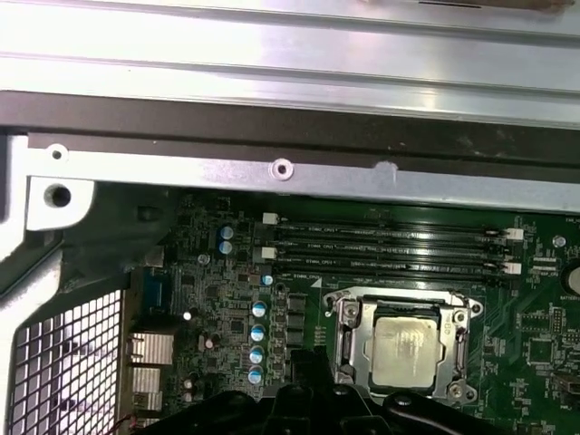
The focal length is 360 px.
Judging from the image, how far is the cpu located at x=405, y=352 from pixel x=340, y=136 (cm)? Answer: 18.4 centimeters.
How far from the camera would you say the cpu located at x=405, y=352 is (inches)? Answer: 8.7 inches.
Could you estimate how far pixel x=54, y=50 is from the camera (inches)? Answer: 9.8 inches.
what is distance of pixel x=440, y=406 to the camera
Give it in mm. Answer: 103 millimeters.
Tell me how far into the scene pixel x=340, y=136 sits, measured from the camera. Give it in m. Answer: 0.078 meters.
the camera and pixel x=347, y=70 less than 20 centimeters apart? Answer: No.
